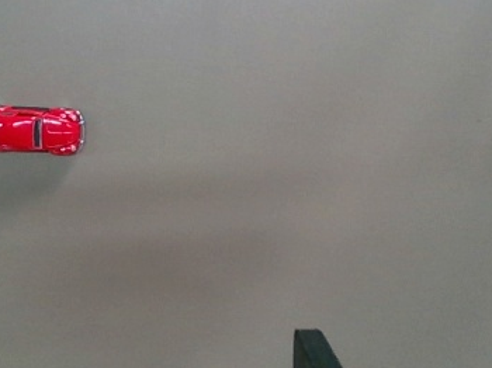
How far is it, along the gripper's heading, from the fingertips to the glossy red toy @ (3, 128)? Around 36.8 cm
How far up or down in the gripper frame must the TCP shift to be aligned with the glossy red toy @ (3, 128)? Up 3.7 cm
lateral delta fingertips to the glossy red toy @ (3, 128) Left 15.1 cm
